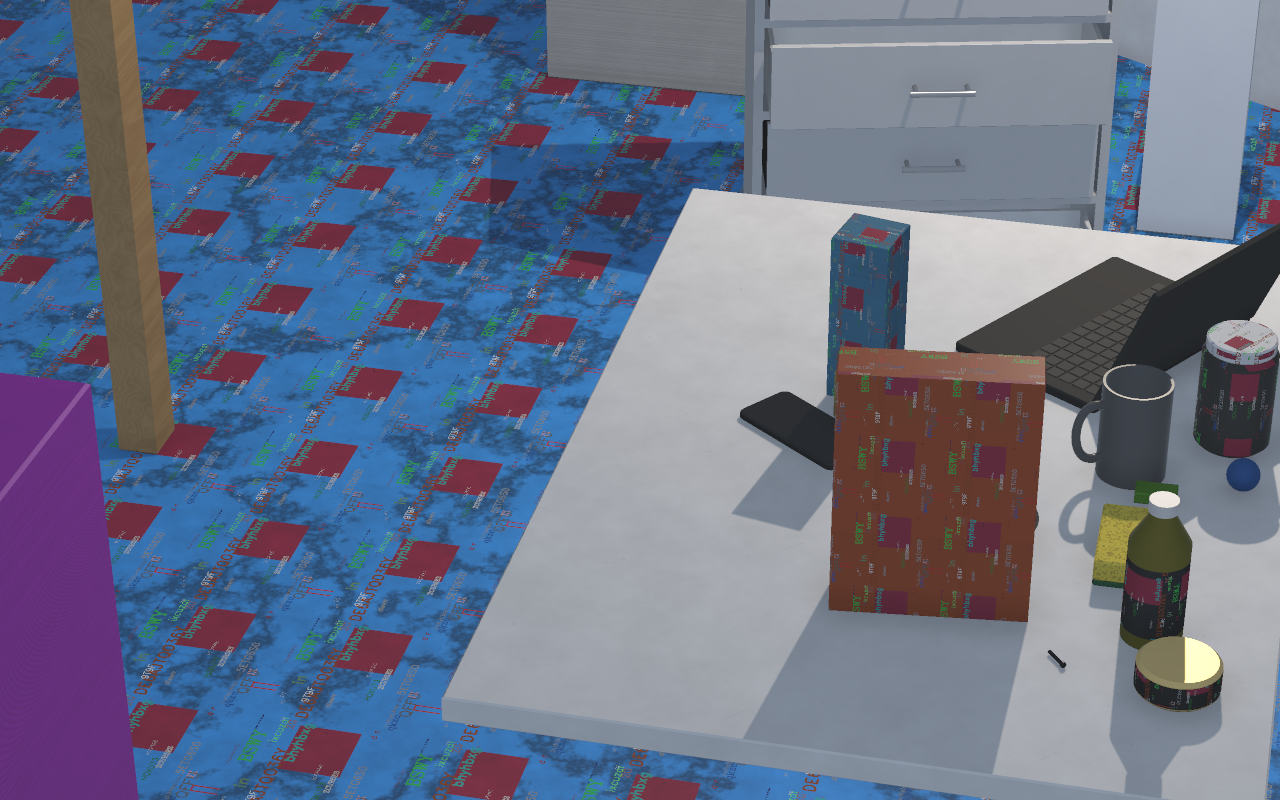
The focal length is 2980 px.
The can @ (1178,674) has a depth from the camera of 2.88 meters.
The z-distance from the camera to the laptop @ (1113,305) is 3.56 meters.
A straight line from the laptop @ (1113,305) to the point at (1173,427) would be 0.26 meters long.
